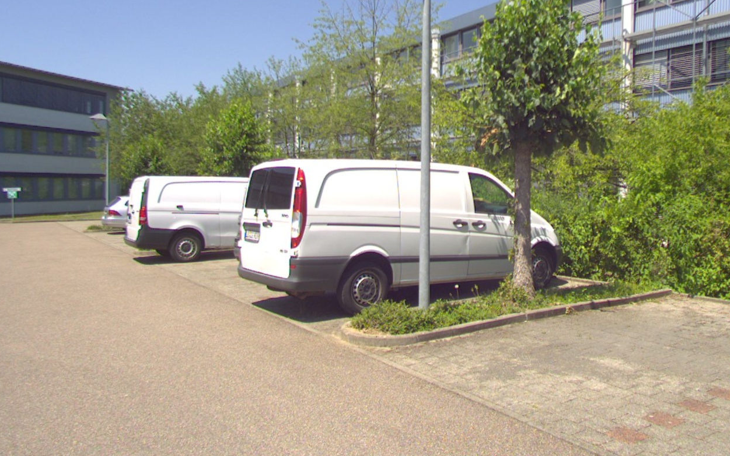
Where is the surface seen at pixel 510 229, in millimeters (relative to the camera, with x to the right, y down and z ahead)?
(2145, 21, 8370)

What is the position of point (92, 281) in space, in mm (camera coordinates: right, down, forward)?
(-4736, 898, 10886)

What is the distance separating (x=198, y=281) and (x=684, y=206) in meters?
8.14

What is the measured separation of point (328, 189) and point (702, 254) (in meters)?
5.49

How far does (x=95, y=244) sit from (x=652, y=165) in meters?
16.9

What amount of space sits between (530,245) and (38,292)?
7.79 metres

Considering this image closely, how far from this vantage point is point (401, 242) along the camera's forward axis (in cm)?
732

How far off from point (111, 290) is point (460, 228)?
580 centimetres

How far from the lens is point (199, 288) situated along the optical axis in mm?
9743

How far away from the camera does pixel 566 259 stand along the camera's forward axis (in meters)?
9.76

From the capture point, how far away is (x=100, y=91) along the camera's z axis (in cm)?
4821

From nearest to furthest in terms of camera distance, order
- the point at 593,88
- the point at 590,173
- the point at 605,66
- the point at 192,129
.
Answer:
the point at 605,66 → the point at 593,88 → the point at 590,173 → the point at 192,129

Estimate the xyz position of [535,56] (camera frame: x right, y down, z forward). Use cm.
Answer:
(194, -189, 633)

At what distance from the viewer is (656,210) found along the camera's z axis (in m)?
9.00

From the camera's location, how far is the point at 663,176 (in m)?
9.61

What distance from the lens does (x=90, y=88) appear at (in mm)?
47351

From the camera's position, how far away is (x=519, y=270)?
704 centimetres

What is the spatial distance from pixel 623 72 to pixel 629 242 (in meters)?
6.97

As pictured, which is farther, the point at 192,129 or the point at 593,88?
the point at 192,129

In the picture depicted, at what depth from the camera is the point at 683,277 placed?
8348mm

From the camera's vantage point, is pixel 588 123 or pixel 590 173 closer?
pixel 588 123

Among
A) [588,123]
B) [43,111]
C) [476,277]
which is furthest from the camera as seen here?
[43,111]

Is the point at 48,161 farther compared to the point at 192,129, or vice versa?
the point at 48,161
